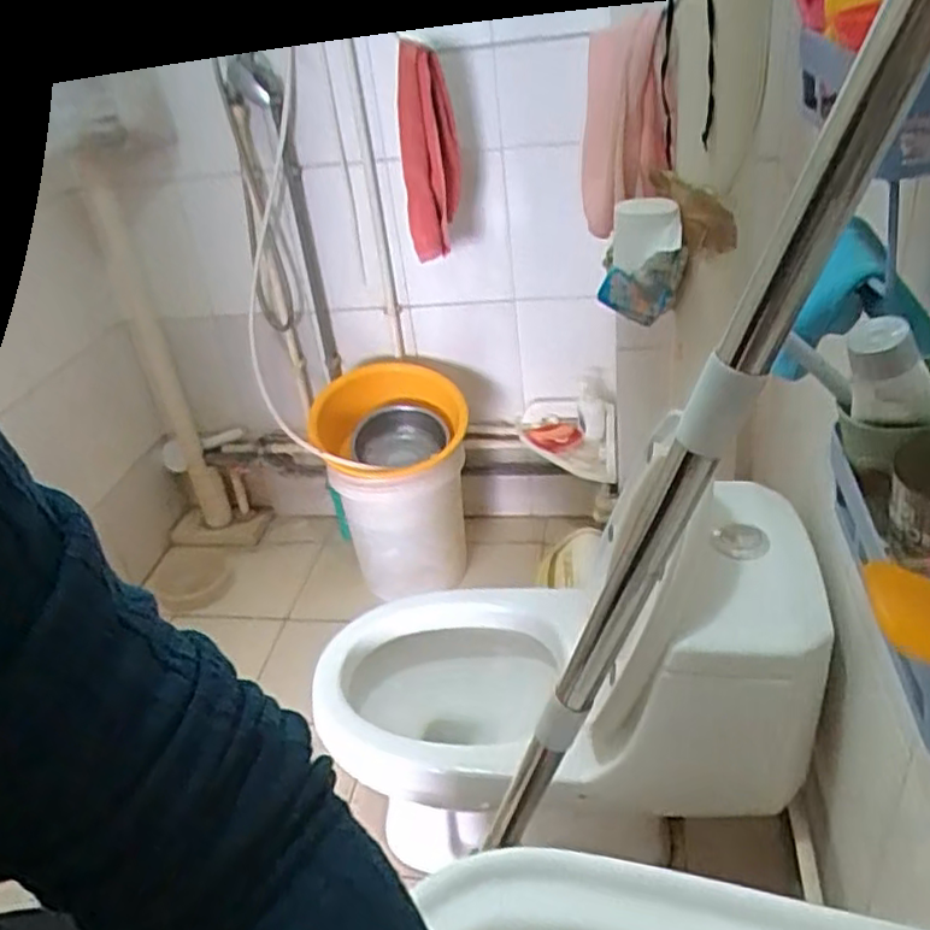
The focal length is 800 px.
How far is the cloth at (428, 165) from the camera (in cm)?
144.0
